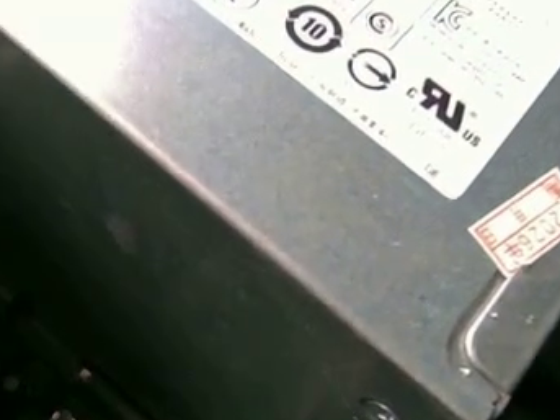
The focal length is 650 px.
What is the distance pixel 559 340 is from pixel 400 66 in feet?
0.512

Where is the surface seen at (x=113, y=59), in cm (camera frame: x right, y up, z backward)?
(-1.8, 1.6, -7.1)

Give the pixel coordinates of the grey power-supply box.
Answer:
(322, 131)

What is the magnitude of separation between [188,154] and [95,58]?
0.015 meters

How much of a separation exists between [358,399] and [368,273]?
18mm

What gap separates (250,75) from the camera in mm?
74

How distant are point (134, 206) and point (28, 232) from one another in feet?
0.199

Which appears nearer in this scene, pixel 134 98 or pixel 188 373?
pixel 134 98

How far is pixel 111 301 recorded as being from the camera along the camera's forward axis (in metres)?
0.124

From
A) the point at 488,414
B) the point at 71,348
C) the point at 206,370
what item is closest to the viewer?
the point at 488,414

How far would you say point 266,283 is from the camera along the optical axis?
0.229 feet

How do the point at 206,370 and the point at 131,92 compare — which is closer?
the point at 131,92

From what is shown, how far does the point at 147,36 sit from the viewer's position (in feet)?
0.241

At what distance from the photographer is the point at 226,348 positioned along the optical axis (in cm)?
9.6

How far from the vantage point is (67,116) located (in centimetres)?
7.4

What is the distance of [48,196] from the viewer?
103 millimetres

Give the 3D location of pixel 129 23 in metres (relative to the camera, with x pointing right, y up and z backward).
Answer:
(-0.017, 0.021, -0.074)

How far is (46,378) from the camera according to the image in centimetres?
18.6
